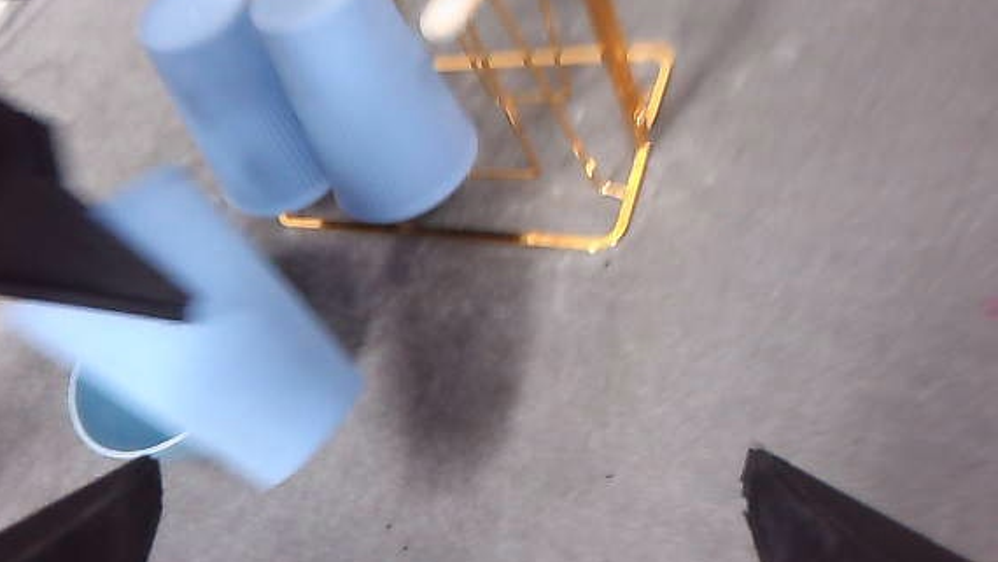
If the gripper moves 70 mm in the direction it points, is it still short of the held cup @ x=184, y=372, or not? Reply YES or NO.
YES
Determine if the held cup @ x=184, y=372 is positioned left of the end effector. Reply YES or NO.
YES
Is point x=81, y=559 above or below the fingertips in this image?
below
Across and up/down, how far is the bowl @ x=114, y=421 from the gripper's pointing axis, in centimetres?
17.8 cm to the left, 14.3 cm down
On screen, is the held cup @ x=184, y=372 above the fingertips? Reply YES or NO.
YES
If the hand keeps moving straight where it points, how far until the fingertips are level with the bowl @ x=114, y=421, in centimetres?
about 26.0 cm
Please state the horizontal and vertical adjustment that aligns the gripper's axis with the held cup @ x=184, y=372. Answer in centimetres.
8.2 cm to the left, 3.8 cm down
